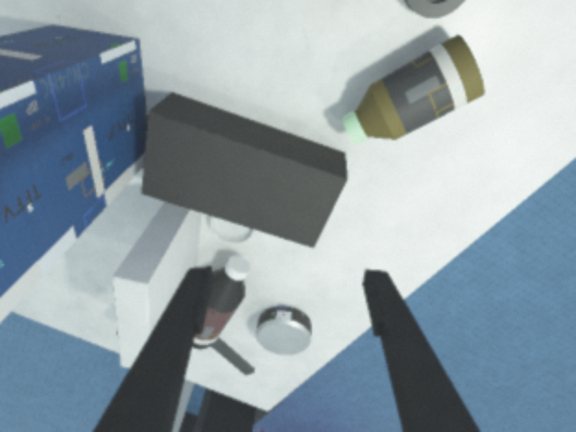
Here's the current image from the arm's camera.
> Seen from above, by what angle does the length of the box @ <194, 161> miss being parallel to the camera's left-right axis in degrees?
18
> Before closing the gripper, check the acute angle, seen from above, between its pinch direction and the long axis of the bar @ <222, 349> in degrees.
54
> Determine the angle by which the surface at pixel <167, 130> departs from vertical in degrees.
89
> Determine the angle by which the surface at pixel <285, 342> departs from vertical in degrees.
90
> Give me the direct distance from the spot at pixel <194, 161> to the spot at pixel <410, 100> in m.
0.203
